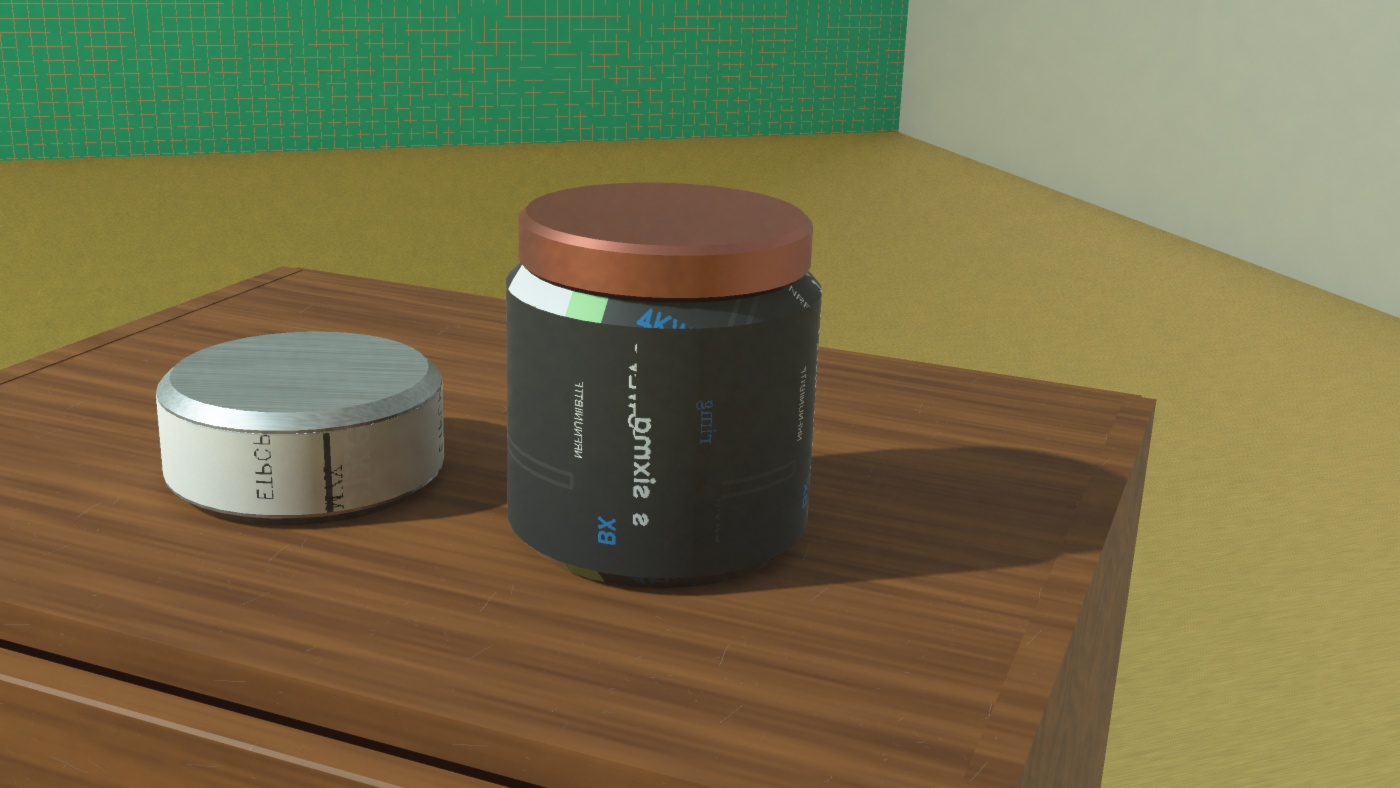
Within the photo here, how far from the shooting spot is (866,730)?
0.35m

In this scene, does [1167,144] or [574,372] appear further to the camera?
[1167,144]

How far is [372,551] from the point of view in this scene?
429mm

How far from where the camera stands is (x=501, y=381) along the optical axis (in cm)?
56.9

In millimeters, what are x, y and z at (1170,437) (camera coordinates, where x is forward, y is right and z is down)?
(1878, 580, 54)

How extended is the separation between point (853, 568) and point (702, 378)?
7.9 cm

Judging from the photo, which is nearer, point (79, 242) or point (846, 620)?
point (846, 620)

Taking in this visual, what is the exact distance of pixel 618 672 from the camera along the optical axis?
371 millimetres

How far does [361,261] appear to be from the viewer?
8.295ft

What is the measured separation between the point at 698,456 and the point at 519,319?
0.198ft

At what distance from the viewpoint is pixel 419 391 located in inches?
18.01

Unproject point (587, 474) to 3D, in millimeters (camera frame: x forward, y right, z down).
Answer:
(401, -30, 21)

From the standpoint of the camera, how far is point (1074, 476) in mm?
500

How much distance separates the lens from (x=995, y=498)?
0.48 metres

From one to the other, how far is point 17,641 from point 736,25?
11.201 ft

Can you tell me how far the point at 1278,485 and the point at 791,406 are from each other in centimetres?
148.2

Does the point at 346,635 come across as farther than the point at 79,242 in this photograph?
No

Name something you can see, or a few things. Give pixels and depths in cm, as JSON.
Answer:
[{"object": "can", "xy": [301, 427], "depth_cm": 43.1}]
